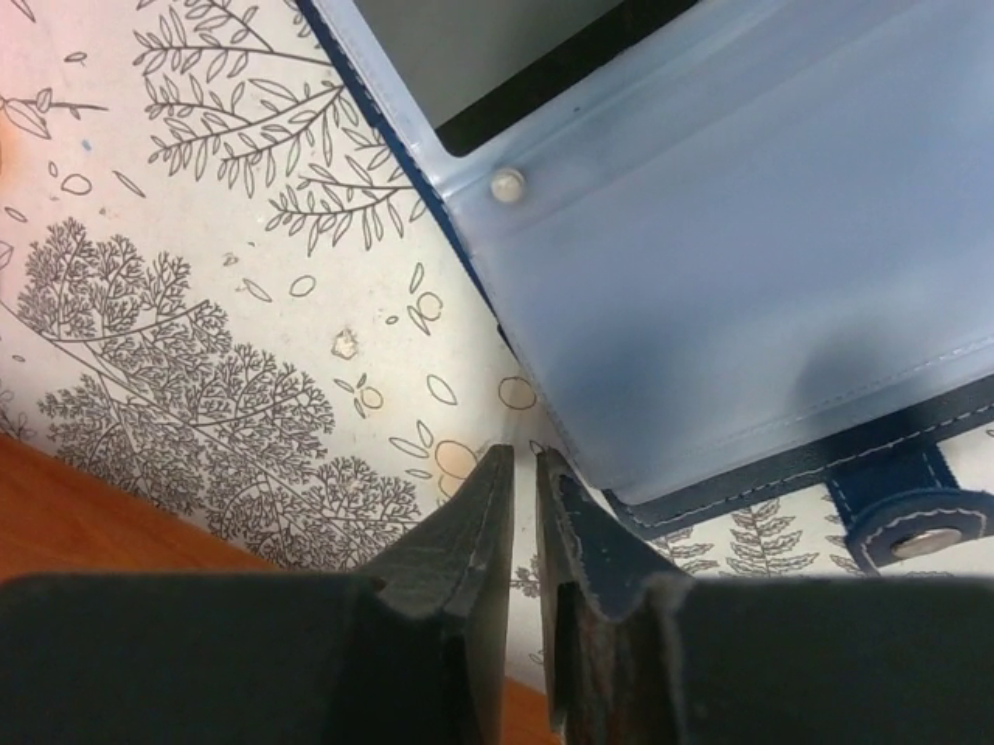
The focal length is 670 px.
What is the depth gap between the gripper fingertips and the card holder at (830, 225), along the approach direction only? Use a full sentence.

The along-axis distance from the fingertips to the card holder at (830, 225) works out to 0.4 inches.

Sideways adjustment for the card holder at (830, 225)? Use a full sentence.

The left/right gap between the gripper fingers and the card holder at (830, 225) measures 2.0 inches right.

